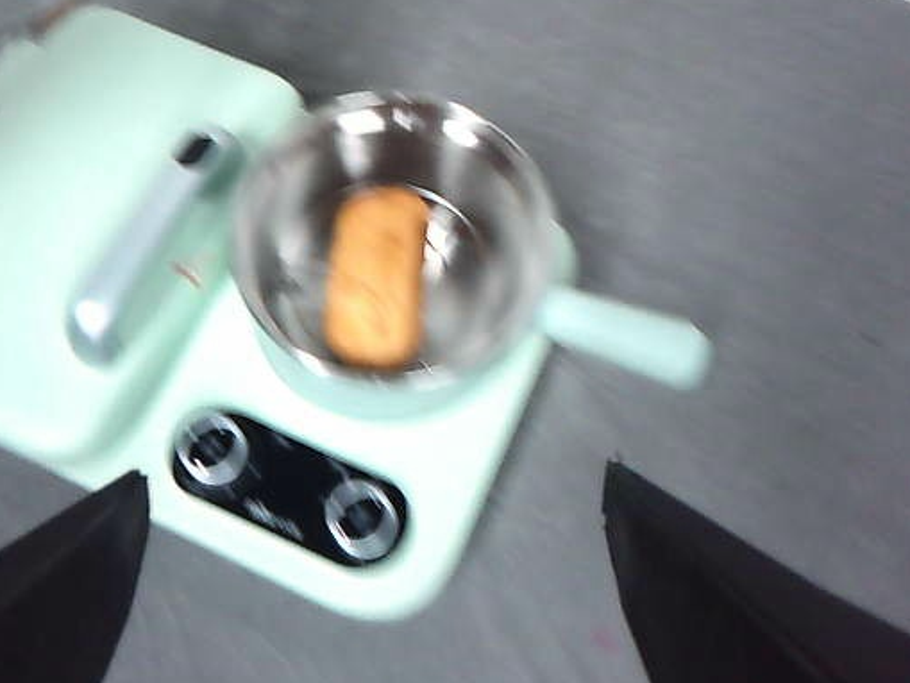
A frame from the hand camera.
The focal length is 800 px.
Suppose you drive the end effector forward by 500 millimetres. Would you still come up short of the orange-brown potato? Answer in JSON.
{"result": false}
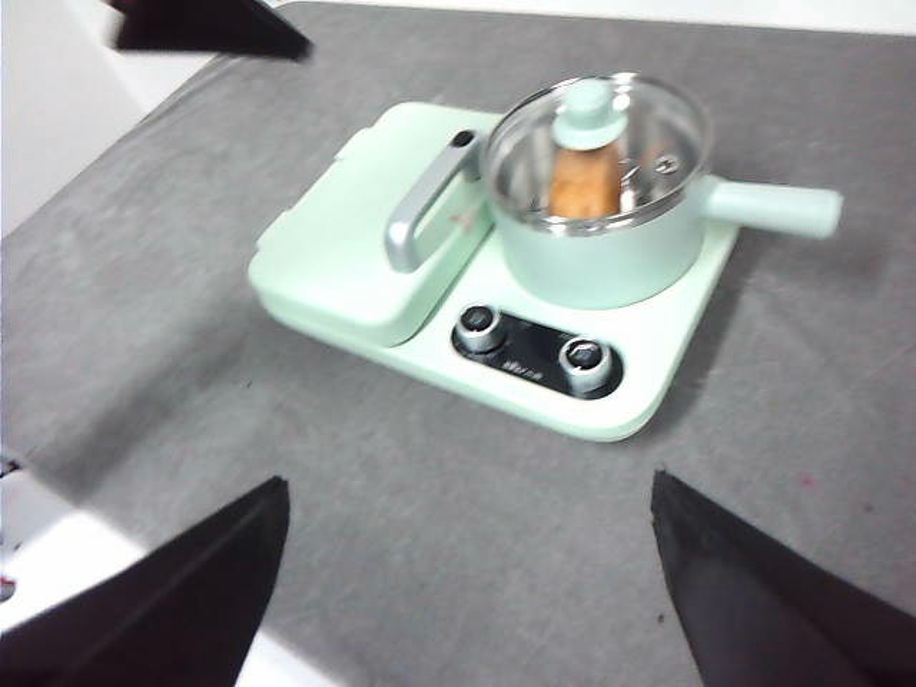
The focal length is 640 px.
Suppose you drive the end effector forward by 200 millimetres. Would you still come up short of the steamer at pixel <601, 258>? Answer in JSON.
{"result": true}
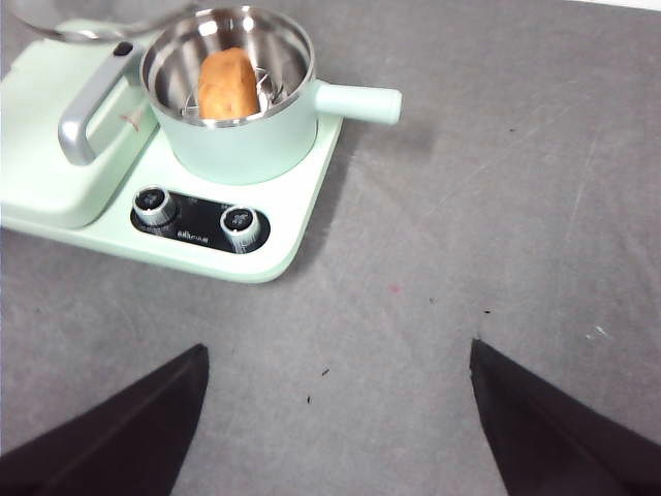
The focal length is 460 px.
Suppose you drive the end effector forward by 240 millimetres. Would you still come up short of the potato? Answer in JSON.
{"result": true}
